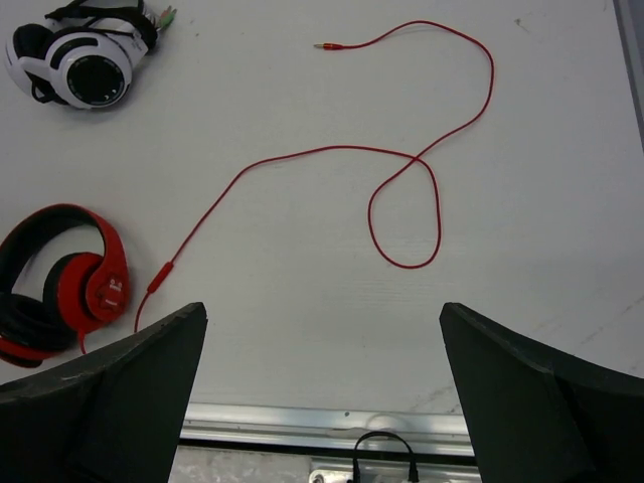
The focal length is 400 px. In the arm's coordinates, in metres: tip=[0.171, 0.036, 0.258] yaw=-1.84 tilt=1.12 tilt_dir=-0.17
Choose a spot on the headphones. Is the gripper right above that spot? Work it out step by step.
Headphones: pixel (86, 292)
Going straight down, the gripper lands at: (376, 335)
Error right in the picture ≈ -0.295 m
Error up in the picture ≈ 0.044 m
Picture right, in the arm's axes = (cos(yaw), sin(yaw)) = (cos(-1.84), sin(-1.84)) = (-0.266, -0.964)
Picture up, in the arm's axes = (-sin(yaw), cos(yaw)) = (0.964, -0.266)
Move = error right × picture right + error up × picture up = -0.295 × (-0.266, -0.964) + 0.044 × (0.964, -0.266) = (0.121, 0.273) m
Goal = tip + move = (0.171, 0.036) + (0.121, 0.273) = (0.292, 0.309) m
Distance to move = √(0.121² + 0.273²) = 0.299 m
Lined up (within 0.02 m)? 0.299 ≥ 0.02, so no
